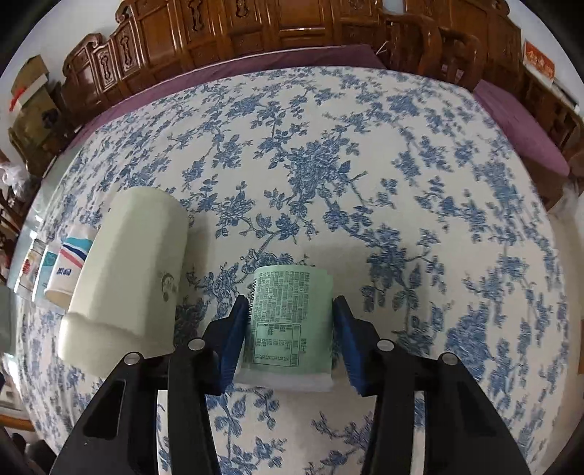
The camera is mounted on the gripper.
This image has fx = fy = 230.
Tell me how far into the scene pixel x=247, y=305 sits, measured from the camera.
112 mm
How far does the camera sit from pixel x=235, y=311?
101 mm
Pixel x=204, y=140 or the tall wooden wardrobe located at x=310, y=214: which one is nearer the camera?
I'd need a view that shows the tall wooden wardrobe, and this one doesn't.
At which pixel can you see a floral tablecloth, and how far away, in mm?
x=365, y=146, 210 mm
